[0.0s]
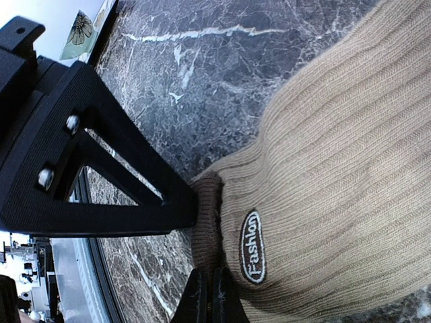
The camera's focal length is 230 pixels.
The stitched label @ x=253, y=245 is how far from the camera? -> Around 8.0 cm.
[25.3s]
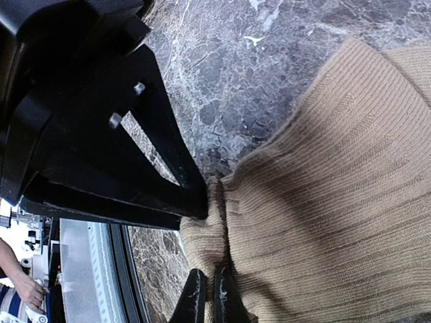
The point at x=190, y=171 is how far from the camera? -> 10.3 cm.
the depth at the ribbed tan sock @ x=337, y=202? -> About 6.5 cm.
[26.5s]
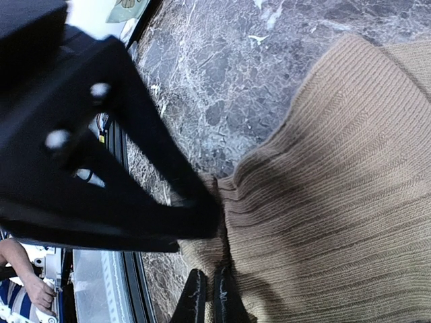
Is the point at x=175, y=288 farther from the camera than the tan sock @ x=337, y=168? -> Yep.
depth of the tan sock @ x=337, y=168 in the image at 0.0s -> Estimated at 5.9 cm.
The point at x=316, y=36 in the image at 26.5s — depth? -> Its depth is about 8.4 cm.
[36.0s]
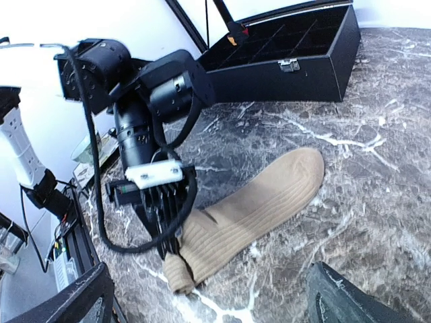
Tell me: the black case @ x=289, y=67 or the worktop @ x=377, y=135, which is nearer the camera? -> The worktop.
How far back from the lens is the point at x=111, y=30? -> I'd estimate 67.7 cm.
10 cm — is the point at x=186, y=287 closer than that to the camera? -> Nope.
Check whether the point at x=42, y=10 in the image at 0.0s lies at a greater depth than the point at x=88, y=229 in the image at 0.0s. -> Yep.
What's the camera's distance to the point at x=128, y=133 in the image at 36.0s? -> 24.6 cm from the camera.
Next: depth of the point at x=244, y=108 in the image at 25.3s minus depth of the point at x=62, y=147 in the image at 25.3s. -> Around 6.7 cm deeper.
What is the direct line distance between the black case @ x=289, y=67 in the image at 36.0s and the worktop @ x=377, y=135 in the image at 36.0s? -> Just about 14.8 cm.
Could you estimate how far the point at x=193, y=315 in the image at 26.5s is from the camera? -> Around 6.3 cm.
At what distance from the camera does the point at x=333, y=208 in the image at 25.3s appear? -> Around 6.5 cm.
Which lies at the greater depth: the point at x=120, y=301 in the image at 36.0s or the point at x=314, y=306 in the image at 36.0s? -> Farther: the point at x=120, y=301 in the image at 36.0s
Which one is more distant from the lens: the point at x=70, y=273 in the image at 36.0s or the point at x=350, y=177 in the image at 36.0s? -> That would be the point at x=70, y=273 in the image at 36.0s.
